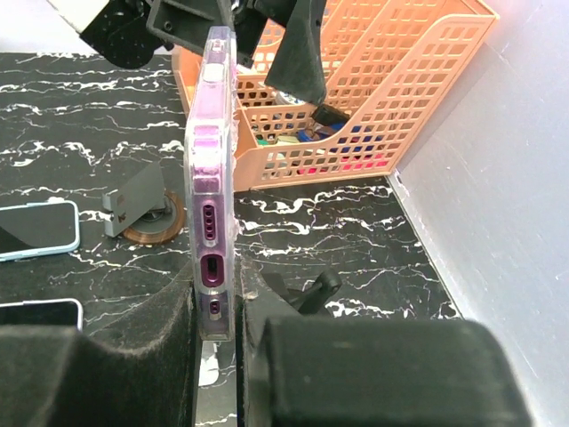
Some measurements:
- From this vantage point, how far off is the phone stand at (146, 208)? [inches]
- about 18.7 inches
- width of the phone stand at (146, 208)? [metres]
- about 0.111 metres
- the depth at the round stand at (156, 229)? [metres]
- about 0.513 metres
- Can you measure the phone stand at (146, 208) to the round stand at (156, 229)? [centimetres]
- about 4.7 centimetres
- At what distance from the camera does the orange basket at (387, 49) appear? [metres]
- about 0.537 metres
